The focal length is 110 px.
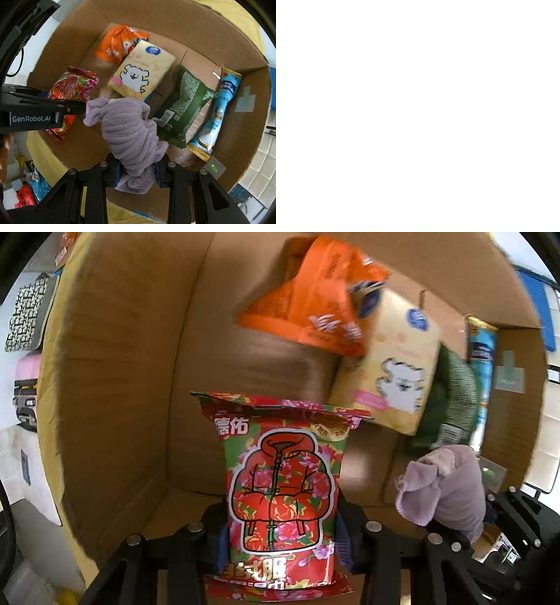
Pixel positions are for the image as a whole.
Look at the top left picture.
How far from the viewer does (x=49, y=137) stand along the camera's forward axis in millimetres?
110

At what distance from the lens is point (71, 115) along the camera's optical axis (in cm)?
13.5

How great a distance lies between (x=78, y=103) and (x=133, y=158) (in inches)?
3.99

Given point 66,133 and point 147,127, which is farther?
point 66,133

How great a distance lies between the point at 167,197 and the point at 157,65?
17.3cm

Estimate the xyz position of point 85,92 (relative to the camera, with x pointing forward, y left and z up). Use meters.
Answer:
(0.147, 0.080, 0.037)

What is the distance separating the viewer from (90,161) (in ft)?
0.381

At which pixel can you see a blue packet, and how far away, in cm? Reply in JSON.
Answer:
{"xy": [219, 112], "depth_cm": 12.1}

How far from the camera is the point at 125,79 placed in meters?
0.129

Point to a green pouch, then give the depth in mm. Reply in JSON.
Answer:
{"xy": [184, 106], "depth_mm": 106}

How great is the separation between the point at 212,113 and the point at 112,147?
0.145 m

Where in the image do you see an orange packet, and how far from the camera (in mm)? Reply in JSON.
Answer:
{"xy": [115, 44], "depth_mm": 134}

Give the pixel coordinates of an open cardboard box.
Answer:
[224, 43]

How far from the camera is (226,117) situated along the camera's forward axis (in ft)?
0.421

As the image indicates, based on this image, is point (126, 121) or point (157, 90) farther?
point (157, 90)

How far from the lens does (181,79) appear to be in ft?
0.393

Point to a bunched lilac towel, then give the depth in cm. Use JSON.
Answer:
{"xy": [131, 131], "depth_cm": 7.6}

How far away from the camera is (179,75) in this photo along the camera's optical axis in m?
0.123

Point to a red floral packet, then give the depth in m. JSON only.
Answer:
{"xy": [72, 86], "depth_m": 0.127}

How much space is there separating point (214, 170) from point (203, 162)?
3.4 centimetres

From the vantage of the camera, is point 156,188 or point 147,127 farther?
point 156,188

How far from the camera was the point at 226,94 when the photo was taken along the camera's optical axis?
116 mm

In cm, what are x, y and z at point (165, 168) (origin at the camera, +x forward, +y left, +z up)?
(7.6, -2.3, -4.1)
